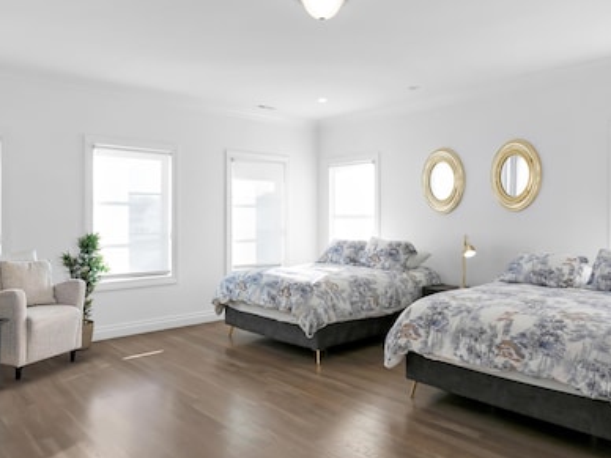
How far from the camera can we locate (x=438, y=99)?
5606 mm

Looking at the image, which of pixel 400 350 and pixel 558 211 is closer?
pixel 400 350

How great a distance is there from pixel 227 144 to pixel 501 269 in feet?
11.7

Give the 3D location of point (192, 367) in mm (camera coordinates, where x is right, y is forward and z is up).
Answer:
(-956, 4411, -1190)

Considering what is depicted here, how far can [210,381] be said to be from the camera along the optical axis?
4023mm

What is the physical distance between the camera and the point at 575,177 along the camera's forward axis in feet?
14.7

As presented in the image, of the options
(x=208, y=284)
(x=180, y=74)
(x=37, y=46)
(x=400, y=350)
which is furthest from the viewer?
(x=208, y=284)

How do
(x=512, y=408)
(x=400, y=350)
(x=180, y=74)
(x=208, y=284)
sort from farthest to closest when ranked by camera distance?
1. (x=208, y=284)
2. (x=180, y=74)
3. (x=400, y=350)
4. (x=512, y=408)

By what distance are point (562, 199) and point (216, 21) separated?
3.41m

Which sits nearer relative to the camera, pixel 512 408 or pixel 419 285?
pixel 512 408

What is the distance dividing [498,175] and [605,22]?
188cm

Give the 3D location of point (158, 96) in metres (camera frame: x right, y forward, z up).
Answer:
(-1.63, 5.76, 1.48)

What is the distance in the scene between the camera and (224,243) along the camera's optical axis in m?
6.34

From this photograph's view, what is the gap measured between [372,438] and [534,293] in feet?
5.41

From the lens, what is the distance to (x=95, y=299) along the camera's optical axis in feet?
17.7

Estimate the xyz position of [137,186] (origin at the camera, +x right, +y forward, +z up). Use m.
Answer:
(-1.84, 5.74, 0.47)

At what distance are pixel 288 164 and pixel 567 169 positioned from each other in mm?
3585

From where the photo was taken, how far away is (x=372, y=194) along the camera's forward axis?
21.4 feet

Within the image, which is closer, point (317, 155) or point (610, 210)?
point (610, 210)

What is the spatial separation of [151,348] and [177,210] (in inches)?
64.9

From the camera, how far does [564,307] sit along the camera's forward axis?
303cm

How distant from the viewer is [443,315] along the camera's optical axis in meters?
3.33

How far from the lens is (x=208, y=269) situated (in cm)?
622
